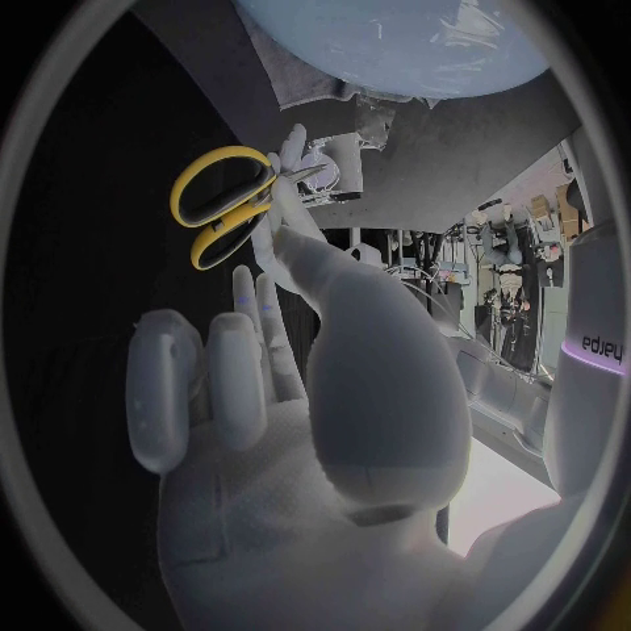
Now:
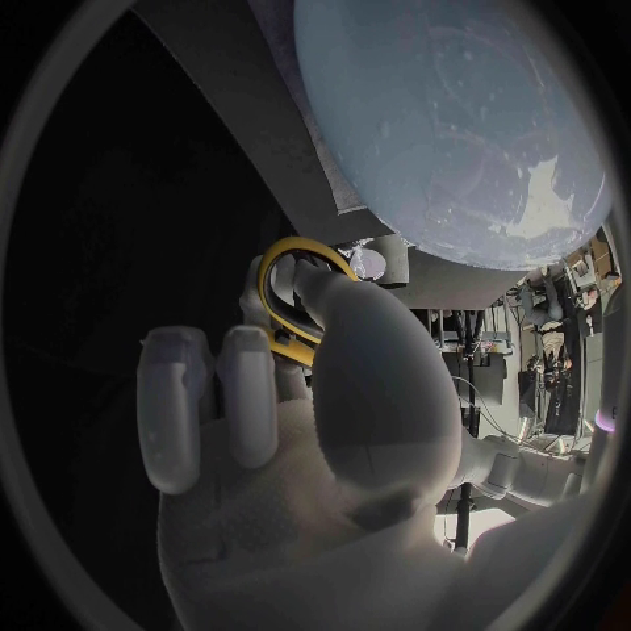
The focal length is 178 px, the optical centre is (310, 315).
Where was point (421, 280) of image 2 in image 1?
[377, 192]
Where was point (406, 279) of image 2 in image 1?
[360, 187]
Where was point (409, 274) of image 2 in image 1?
[363, 182]
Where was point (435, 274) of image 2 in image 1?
[392, 184]
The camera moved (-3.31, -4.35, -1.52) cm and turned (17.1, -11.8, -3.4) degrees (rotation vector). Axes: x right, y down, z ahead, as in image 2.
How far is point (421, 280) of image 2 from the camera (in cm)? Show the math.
Match in image 1: (377, 192)
Lens distortion: too large to triangulate
Depth ~ 40.6 cm
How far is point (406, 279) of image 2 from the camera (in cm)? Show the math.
Match in image 1: (360, 187)
Lens distortion: too large to triangulate
Depth ~ 42.0 cm
